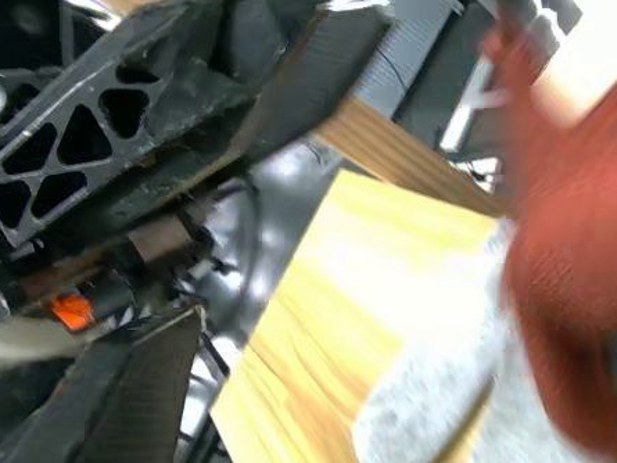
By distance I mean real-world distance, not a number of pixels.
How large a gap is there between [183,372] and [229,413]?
452 mm

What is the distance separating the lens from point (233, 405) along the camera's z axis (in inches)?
20.32

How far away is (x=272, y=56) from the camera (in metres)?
0.086

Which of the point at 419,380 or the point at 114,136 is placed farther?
the point at 419,380

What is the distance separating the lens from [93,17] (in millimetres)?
182

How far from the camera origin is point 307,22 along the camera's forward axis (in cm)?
8.7

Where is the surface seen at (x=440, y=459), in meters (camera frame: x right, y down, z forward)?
(0.077, 0.133, 0.306)

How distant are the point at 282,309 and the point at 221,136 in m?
0.446

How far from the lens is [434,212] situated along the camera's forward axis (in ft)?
1.353

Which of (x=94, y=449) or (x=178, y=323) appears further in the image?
(x=178, y=323)

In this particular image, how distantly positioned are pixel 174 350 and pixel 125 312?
1.66 inches

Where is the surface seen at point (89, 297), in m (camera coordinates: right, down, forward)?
(-0.047, 0.014, 0.120)

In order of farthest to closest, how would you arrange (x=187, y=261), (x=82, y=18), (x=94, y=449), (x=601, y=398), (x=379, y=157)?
(x=379, y=157)
(x=82, y=18)
(x=187, y=261)
(x=601, y=398)
(x=94, y=449)

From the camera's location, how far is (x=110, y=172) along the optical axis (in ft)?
0.297

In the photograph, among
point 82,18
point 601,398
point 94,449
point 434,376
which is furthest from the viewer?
point 434,376

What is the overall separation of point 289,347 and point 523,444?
25.8cm

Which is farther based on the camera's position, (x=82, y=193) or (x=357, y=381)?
(x=357, y=381)

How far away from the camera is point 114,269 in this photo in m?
0.121

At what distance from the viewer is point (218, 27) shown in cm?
8.6

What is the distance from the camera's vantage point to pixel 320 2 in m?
0.088

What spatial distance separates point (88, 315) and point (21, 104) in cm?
4.7

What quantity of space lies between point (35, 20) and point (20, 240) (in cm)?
8.4

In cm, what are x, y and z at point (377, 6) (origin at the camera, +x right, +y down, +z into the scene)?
(1.5, -4.7, 11.5)
